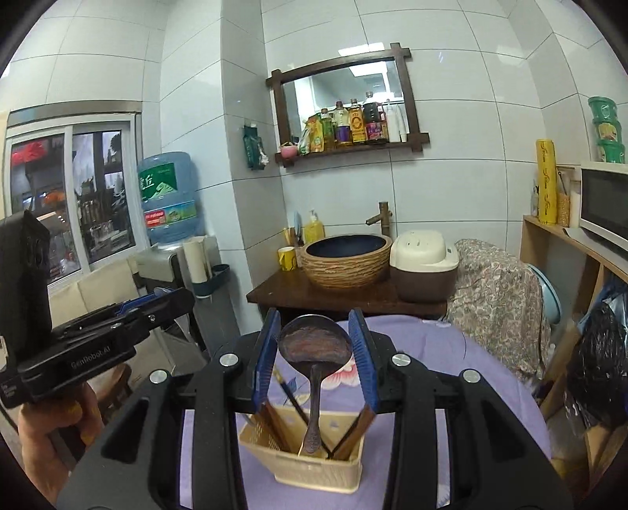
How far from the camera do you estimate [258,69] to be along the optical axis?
1027mm

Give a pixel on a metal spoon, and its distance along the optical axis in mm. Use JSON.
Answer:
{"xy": [314, 347], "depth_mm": 110}

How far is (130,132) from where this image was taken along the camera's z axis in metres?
0.853

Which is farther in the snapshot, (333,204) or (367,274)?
(333,204)

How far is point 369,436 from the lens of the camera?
32.4 centimetres

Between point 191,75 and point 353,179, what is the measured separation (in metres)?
1.005

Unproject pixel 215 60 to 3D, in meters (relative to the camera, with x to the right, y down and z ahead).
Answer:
(-0.455, -0.886, 0.769)

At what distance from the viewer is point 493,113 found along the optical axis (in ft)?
2.527

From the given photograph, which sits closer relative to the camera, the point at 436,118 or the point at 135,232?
the point at 436,118

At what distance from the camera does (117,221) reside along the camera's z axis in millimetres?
913

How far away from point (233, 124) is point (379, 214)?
0.774 metres

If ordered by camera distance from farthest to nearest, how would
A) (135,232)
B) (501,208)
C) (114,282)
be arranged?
(135,232) > (501,208) > (114,282)

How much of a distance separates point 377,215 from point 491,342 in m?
0.723

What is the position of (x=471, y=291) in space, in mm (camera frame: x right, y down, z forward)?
(526, 129, 681)

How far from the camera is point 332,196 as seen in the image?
1220mm

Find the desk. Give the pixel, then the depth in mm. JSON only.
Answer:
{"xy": [451, 353], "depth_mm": 463}

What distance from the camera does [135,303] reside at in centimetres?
15.5

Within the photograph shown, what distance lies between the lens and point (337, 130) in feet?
3.337

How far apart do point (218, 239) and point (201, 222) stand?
0.124 m
